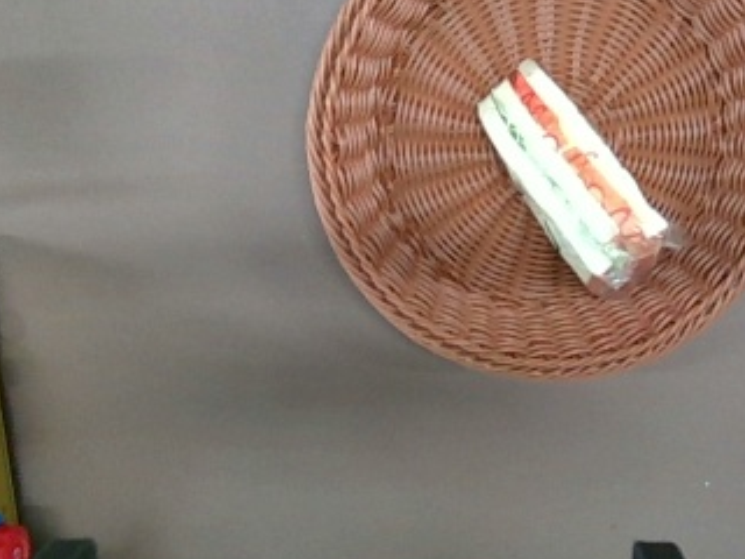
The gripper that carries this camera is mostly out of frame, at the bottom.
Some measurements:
1. What tool-frame translation puts the tip on the sandwich (mm)? No need to be exact. Answer in JSON. Count right and down and forward as positive.
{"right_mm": 88, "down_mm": -46, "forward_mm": 348}
